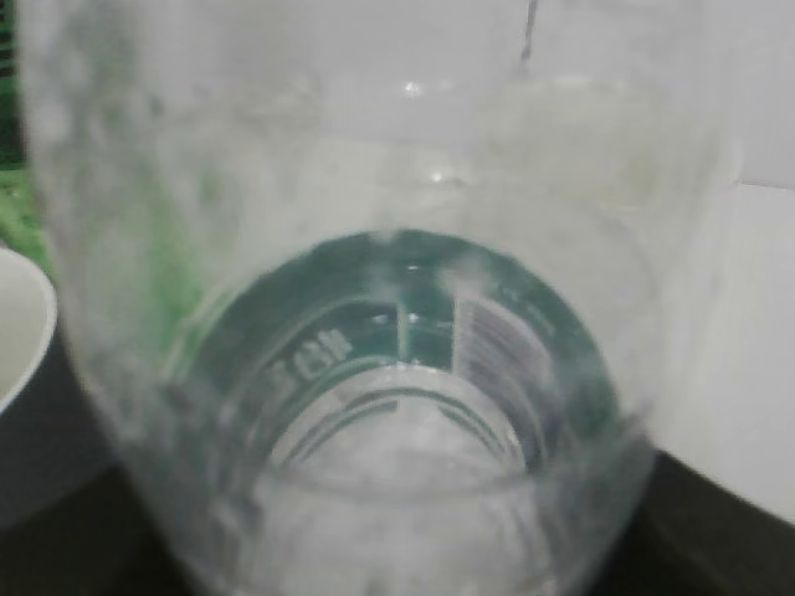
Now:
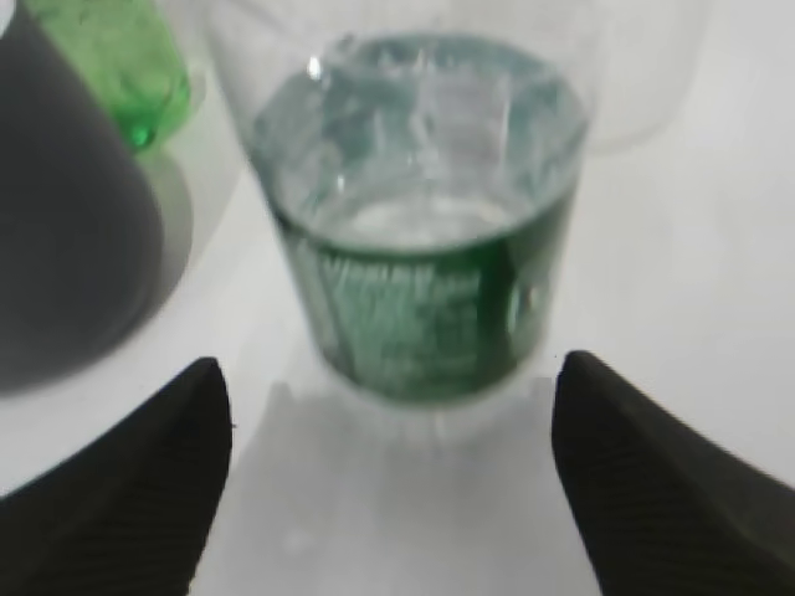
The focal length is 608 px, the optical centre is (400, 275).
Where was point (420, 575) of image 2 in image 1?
out of view
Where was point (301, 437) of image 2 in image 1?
out of view
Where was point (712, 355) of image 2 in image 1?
out of view
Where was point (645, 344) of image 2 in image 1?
out of view
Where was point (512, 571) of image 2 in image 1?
out of view
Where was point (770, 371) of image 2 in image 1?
out of view
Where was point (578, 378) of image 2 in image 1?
on the gripper
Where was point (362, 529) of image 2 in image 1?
out of view
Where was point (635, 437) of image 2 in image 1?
on the gripper
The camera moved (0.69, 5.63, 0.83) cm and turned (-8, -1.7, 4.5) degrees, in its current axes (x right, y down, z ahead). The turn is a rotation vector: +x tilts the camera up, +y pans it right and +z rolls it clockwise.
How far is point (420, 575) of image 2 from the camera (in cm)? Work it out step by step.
Same point in image 1: out of view, so can't triangulate
Depth ≈ 13.3 cm
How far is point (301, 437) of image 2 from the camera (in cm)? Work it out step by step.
Same point in image 1: out of view, so can't triangulate
Depth ≈ 15.3 cm
